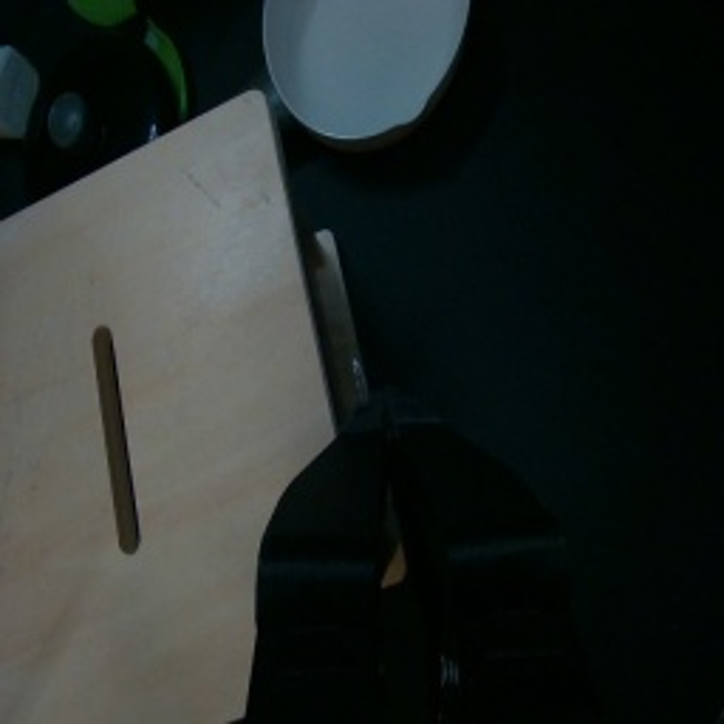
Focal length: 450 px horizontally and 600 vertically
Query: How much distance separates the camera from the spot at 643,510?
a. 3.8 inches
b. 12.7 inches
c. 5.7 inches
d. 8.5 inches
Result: d
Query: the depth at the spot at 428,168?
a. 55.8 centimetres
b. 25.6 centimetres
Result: b
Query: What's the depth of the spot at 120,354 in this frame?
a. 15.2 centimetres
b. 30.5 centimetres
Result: a
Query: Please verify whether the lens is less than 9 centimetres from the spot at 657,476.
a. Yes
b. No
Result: b
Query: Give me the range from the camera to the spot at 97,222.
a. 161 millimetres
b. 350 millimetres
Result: a
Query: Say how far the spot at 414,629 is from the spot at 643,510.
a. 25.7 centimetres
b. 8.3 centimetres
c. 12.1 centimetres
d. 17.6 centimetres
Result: c
